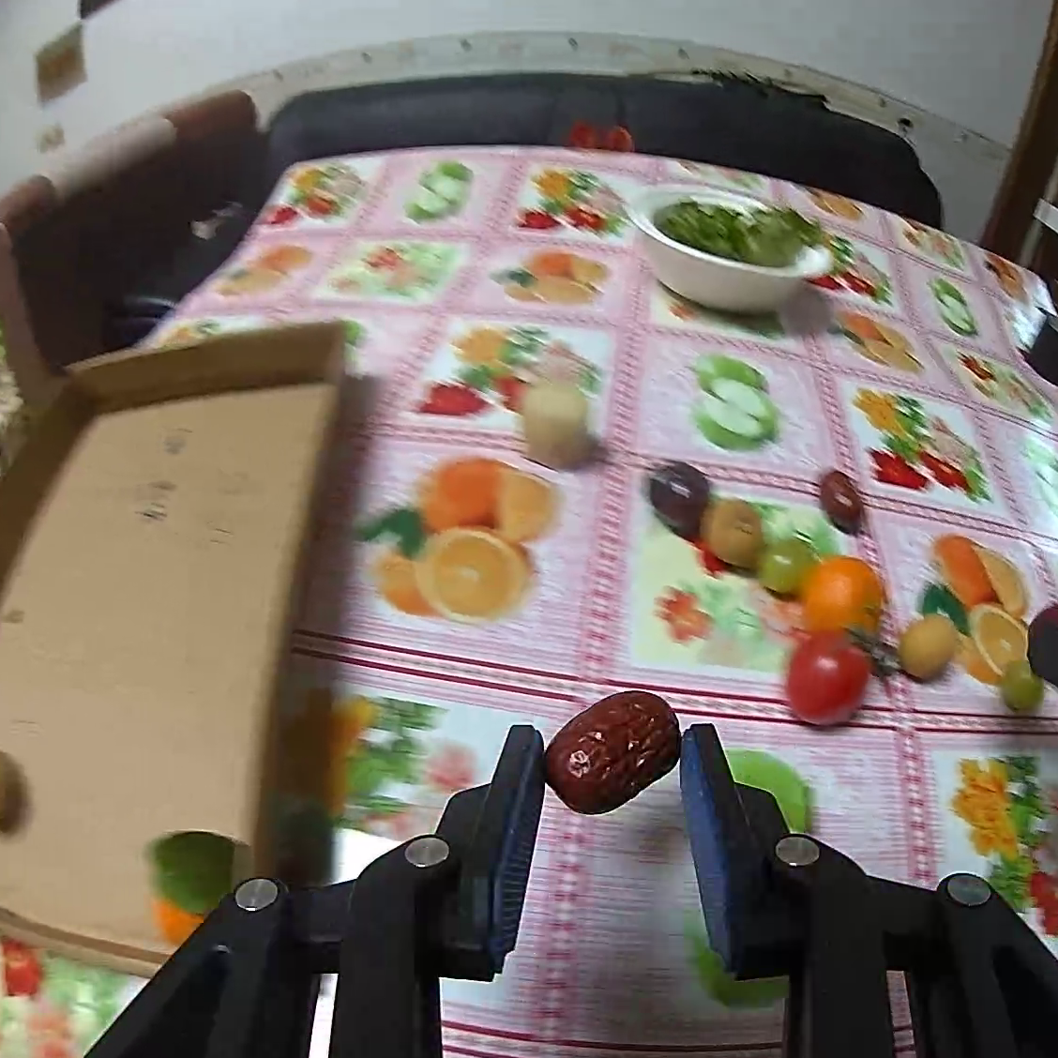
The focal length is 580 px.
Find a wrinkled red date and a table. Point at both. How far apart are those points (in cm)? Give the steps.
Wrinkled red date: at (612, 752), depth ≈ 11.7 cm
Table: at (602, 1020), depth ≈ 13.3 cm
Offset in the image plane ≈ 8.9 cm
Depth offset = 13.3 − 11.7 = 1.6 cm
Total distance = √(offset in the image plane² + depth offset²) = √(8.9² + 1.6²) = 9.0 cm
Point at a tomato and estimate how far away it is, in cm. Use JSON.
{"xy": [827, 677], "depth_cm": 18.1}
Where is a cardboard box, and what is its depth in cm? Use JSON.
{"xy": [124, 579], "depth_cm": 18.8}
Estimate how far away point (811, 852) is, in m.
0.08
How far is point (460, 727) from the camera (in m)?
0.18
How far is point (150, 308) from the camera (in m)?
0.82
